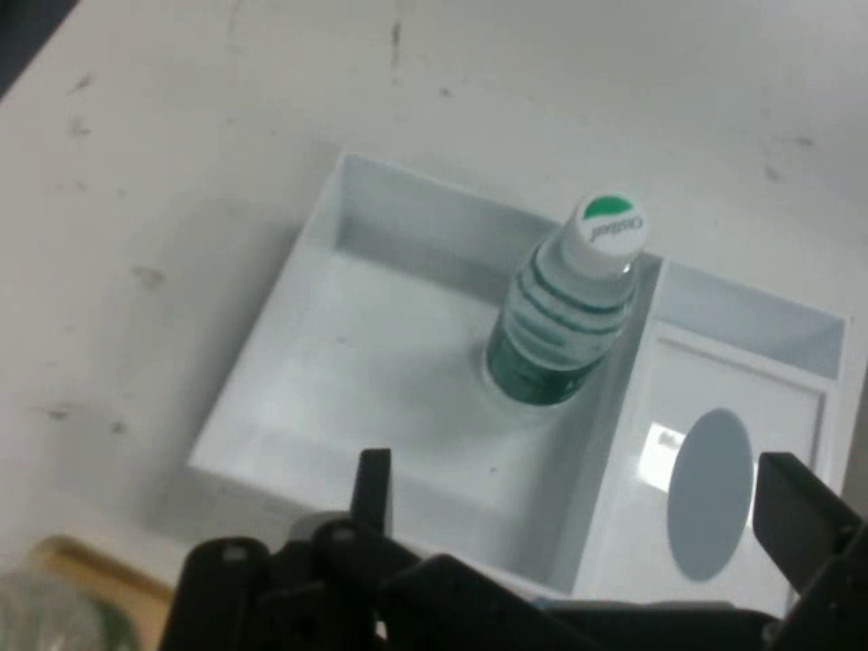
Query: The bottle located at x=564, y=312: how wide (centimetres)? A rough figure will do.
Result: 6 centimetres
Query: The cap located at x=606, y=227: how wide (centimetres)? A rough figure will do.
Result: 3 centimetres
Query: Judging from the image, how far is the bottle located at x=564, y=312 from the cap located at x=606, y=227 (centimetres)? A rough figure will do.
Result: 5 centimetres
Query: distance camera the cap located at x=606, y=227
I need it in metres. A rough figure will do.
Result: 0.33 metres
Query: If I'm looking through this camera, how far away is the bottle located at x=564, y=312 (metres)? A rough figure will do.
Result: 0.37 metres
